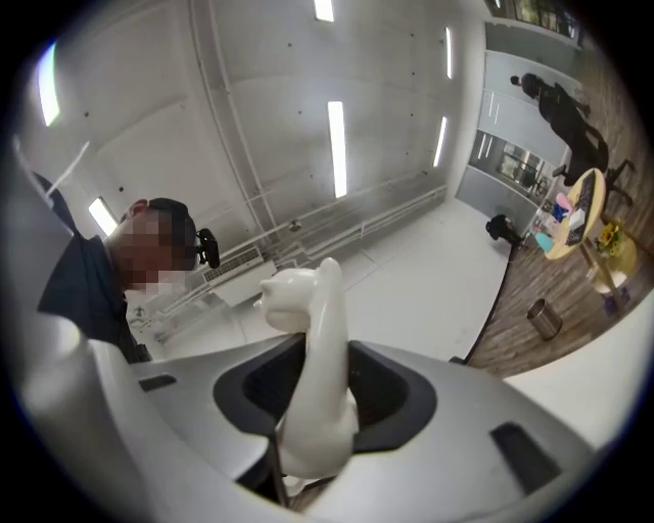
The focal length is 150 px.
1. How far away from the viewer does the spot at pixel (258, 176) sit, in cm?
roughly 207.2 cm
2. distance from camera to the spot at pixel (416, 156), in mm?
roughly 3736 mm
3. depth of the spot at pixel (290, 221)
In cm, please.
roughly 207.9 cm
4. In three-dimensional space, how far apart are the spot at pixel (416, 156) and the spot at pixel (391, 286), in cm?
roughly 408.4 cm
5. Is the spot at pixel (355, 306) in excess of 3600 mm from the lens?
no
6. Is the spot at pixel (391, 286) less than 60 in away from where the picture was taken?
no
